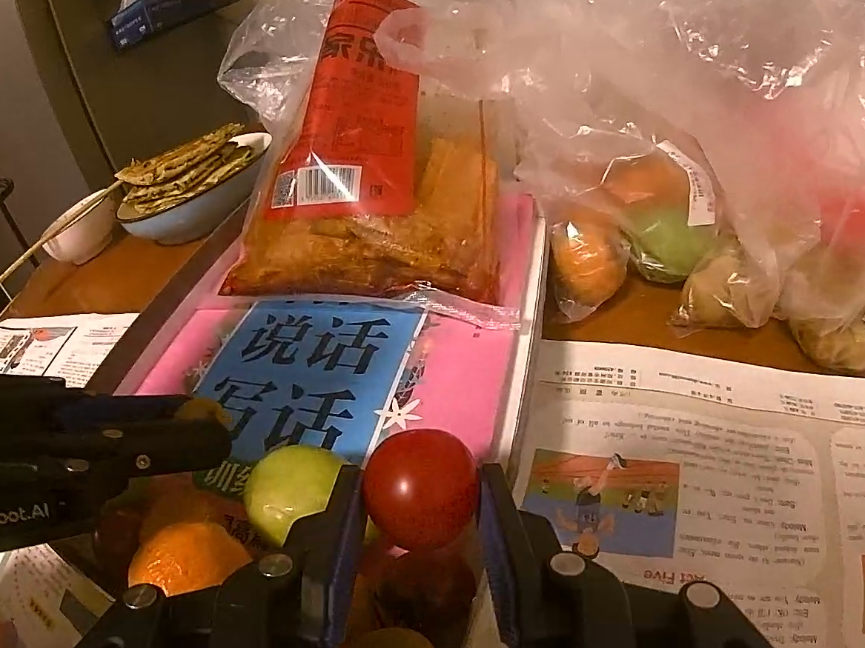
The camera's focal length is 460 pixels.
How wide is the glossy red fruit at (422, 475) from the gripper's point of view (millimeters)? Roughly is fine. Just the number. 28
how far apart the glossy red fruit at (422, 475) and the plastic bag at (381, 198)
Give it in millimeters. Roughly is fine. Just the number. 159
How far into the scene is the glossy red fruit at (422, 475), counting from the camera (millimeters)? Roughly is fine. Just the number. 105
